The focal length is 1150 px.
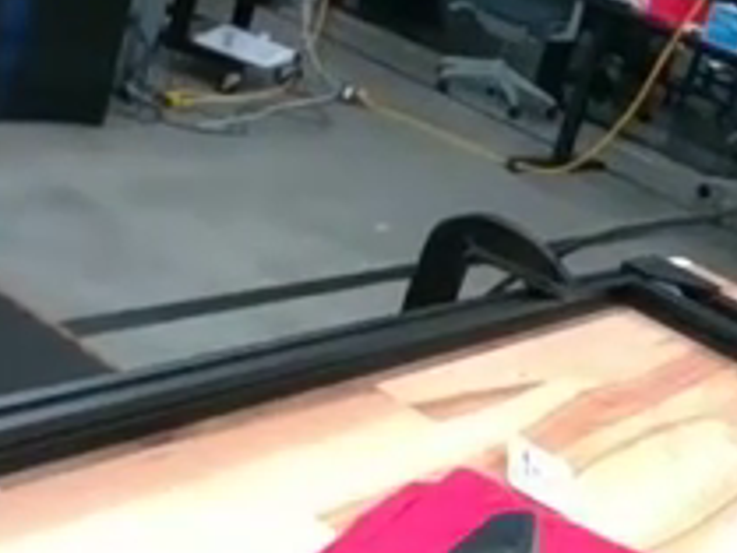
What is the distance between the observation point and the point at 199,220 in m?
3.301

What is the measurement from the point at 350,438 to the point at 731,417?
27.7cm

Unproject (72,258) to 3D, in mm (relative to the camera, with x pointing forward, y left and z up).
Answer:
(2835, 662, 34)

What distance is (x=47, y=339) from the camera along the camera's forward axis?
242.4 centimetres

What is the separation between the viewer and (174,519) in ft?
1.420

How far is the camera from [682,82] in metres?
4.982

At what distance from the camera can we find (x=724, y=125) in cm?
492.5

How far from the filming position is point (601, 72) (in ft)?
16.880

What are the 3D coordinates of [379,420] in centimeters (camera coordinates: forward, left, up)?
(54.9, -0.7, -6.9)

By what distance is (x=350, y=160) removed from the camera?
431.2 centimetres

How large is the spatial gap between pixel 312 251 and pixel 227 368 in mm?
2793

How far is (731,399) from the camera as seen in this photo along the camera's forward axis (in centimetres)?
70.6

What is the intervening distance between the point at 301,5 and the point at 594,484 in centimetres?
486.9

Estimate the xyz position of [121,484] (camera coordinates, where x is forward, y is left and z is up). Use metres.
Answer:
(0.445, 0.089, -0.078)

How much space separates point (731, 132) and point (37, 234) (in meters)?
3.152

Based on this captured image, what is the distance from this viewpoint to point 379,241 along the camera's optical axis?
11.719 ft

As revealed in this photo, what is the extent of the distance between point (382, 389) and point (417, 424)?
1.38 inches

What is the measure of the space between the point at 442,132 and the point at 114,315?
2.731 metres
